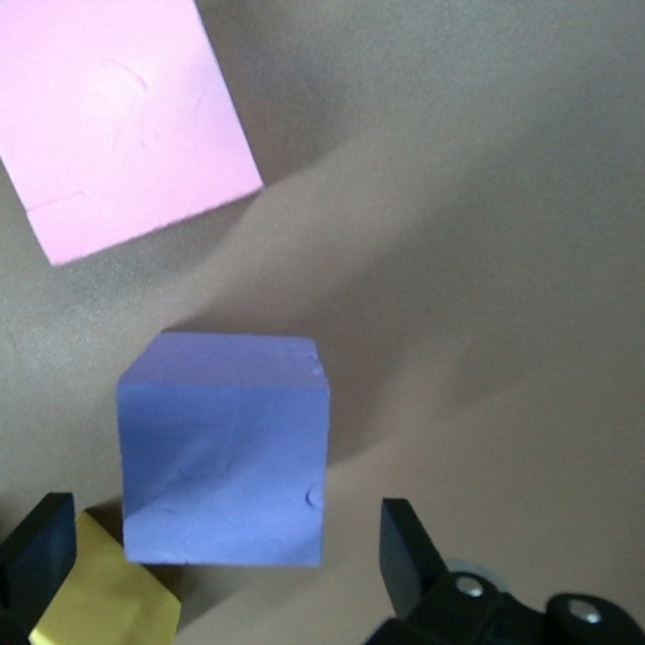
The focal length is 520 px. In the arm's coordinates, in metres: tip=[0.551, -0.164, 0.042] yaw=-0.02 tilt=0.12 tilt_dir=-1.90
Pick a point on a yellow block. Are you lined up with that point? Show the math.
Yellow block: pixel (102, 597)
Going straight down, the gripper lands at: (228, 525)
Error right in the image: about -0.052 m
Error up in the image: about -0.046 m
Image right, in the arm's axes = (cos(yaw), sin(yaw)) = (cos(-0.02), sin(-0.02)) = (1.000, -0.020)
Image up, in the arm's axes = (-sin(yaw), cos(yaw)) = (0.020, 1.000)
Move = error right * image right + error up * image up = -0.052 * (1.000, -0.020) + (-0.046) * (0.020, 1.000) = (-0.053, -0.045) m
Target = tip + move = (0.551, -0.164) + (-0.053, -0.045) = (0.498, -0.209) m
Length of the move = sqrt((-0.053)^2 + (-0.045)^2) = 0.070 m
Lined up (within 0.02 m)? 0.070 >= 0.02, so no
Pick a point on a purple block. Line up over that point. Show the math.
Purple block: pixel (223, 450)
Going straight down, the gripper lands at: (228, 525)
Error right in the image: about 0.000 m
Error up in the image: about 0.029 m
Image right, in the arm's axes = (cos(yaw), sin(yaw)) = (cos(-0.02), sin(-0.02)) = (1.000, -0.020)
Image up, in the arm's axes = (-sin(yaw), cos(yaw)) = (0.020, 1.000)
Move = error right * image right + error up * image up = 0.000 * (1.000, -0.020) + 0.029 * (0.020, 1.000) = (0.001, 0.029) m
Target = tip + move = (0.551, -0.164) + (0.001, 0.029) = (0.552, -0.135) m
Length of the move = sqrt(0.001^2 + 0.029^2) = 0.029 m
Lined up to begin with (within 0.02 m)? 0.029 >= 0.02, so no
